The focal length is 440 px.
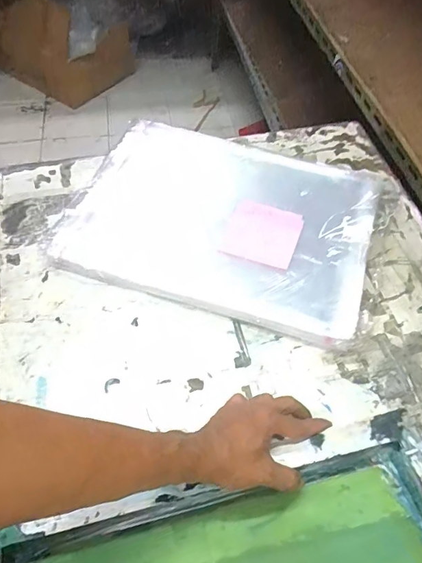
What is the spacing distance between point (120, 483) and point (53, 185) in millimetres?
533

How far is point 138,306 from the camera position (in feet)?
1.979

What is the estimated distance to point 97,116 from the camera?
203.6 centimetres

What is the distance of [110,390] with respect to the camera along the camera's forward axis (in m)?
0.534

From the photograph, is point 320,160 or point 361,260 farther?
point 320,160

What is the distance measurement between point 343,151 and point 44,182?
1.692 ft

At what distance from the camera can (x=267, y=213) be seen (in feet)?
2.151

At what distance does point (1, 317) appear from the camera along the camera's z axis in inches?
23.06

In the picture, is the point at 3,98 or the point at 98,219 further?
the point at 3,98

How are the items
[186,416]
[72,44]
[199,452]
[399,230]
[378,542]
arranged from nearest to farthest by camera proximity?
[199,452] → [378,542] → [186,416] → [399,230] → [72,44]

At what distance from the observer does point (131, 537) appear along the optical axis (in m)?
0.445

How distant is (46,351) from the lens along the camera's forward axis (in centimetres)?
56.1

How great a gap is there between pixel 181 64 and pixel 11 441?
2382 mm

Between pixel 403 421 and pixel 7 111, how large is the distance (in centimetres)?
205.7

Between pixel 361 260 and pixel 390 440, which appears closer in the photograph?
pixel 390 440

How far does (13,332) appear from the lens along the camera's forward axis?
576mm

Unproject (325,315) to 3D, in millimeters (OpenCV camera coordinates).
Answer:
(150, 44, 583)

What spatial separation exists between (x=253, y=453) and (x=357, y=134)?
2.046 feet

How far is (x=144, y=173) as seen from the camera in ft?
2.272

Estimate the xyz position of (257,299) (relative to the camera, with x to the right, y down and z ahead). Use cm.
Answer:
(6.4, 2.4, 60.1)

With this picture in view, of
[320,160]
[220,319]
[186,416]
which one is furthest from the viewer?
[320,160]

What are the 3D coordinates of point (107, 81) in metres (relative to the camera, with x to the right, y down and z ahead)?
(-0.514, -0.997, 2.216)

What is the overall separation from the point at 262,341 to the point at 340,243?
0.188 metres
